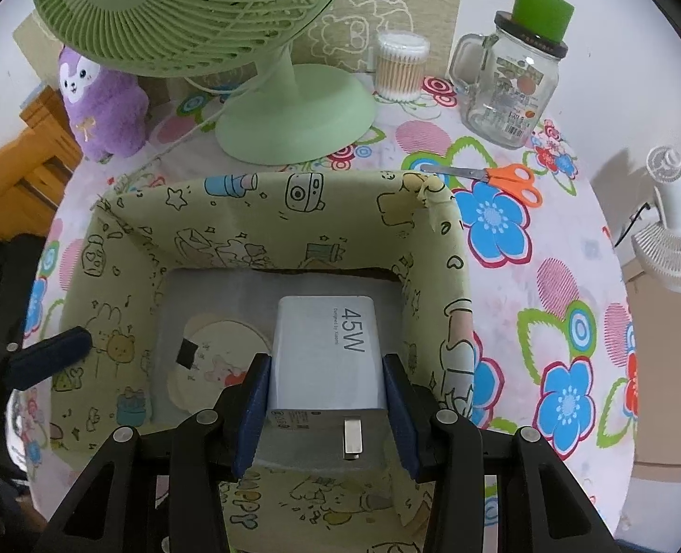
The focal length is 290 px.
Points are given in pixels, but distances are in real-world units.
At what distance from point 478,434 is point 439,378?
1.29 inches

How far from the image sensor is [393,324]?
0.607 ft

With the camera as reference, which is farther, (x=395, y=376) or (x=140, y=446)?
(x=395, y=376)

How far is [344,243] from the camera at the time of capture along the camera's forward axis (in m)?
0.154

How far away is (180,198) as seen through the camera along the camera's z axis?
0.123m

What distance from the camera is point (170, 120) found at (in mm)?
294

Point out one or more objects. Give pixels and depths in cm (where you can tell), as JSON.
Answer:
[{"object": "green desk fan", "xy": [255, 57], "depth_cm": 14.3}, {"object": "round bear-print mirror", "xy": [216, 342]}, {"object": "yellow-green cartoon-print storage box", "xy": [253, 211], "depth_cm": 13.2}]

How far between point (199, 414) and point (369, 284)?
0.141m

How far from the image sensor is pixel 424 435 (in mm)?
69

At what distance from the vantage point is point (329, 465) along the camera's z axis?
5.96 inches

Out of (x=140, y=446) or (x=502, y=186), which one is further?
(x=502, y=186)

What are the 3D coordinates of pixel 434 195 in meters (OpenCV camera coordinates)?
(0.040, -0.034, 0.115)

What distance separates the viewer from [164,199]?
4.88 inches

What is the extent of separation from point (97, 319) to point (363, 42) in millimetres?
389

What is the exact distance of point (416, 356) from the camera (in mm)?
126

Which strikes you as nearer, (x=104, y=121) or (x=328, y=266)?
(x=328, y=266)

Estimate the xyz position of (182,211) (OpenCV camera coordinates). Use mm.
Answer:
(-80, -34, 130)

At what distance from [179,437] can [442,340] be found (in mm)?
95
